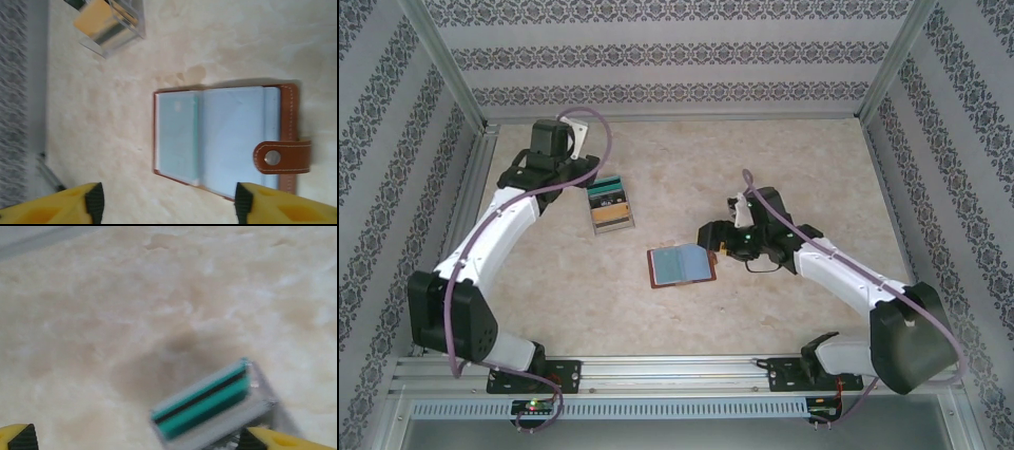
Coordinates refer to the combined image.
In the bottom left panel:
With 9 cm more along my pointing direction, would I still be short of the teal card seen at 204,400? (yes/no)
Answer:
Yes.
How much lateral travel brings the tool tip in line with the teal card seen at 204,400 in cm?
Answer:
It comes to 5.6 cm right.
